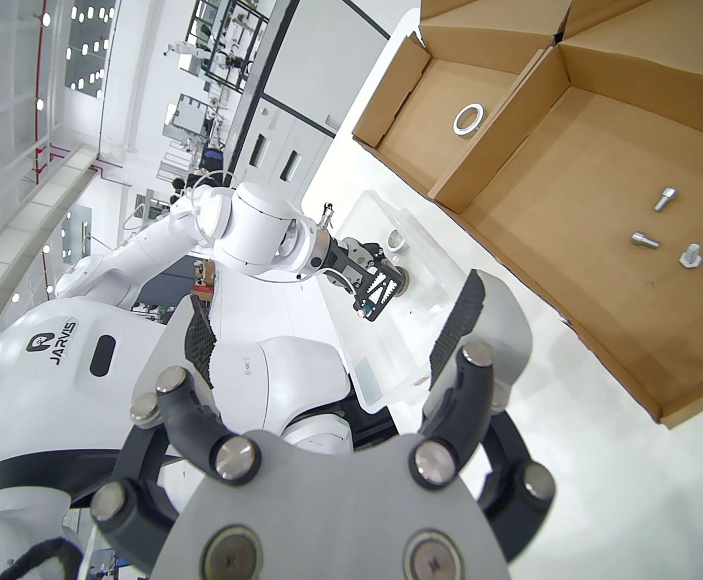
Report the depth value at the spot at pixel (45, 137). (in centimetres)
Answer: approx. 453.4 cm
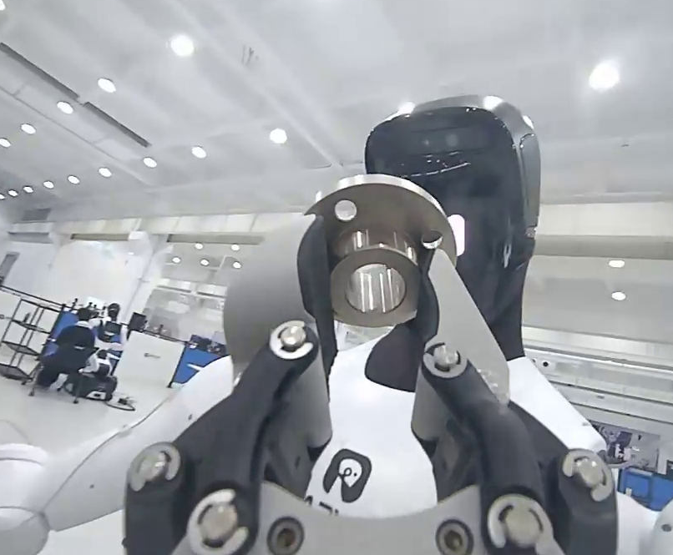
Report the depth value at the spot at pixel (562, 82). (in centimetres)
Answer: approx. 423.1 cm
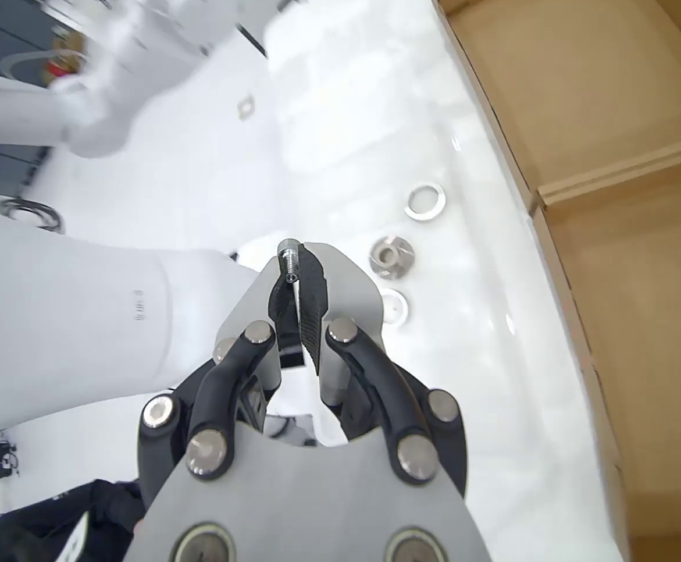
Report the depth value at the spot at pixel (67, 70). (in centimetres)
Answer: approx. 243.4 cm
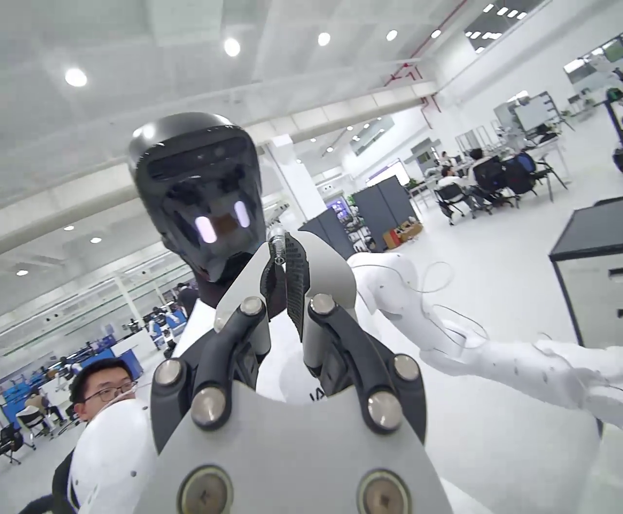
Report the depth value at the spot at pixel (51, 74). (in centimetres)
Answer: approx. 278.4 cm
